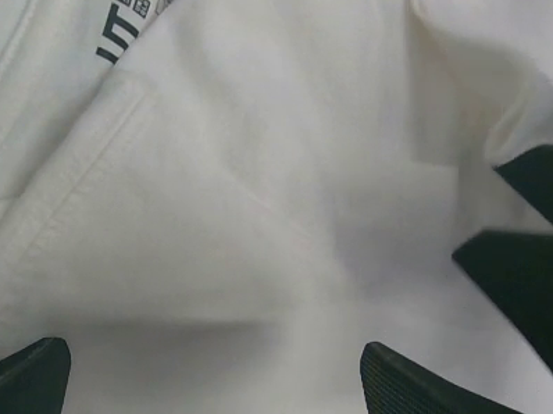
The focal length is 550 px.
Question: How far must the jaws travel forward to reach the level of the white cloth @ (250, 211)?
A. 1 in
B. 2 in
Answer: B

Question: Please say if the white cloth @ (250, 211) is on the left or right of the tool.
A. right
B. left
Answer: A

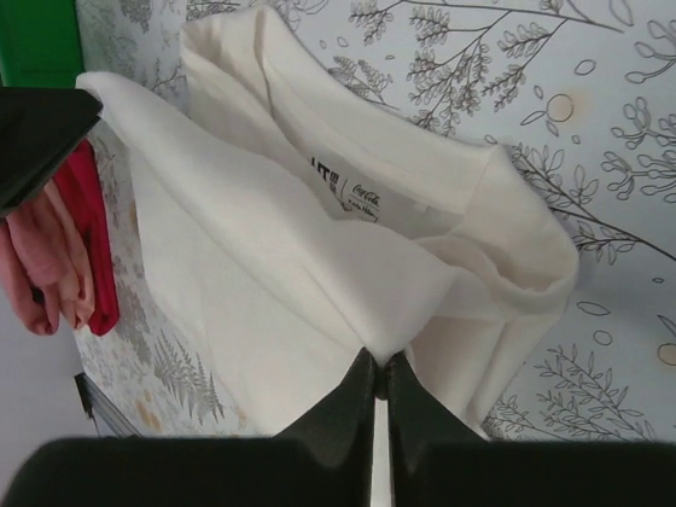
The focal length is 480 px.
Question: Please say if the white cloth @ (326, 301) is on the left or right of the tool.
A. left
B. right
Answer: A

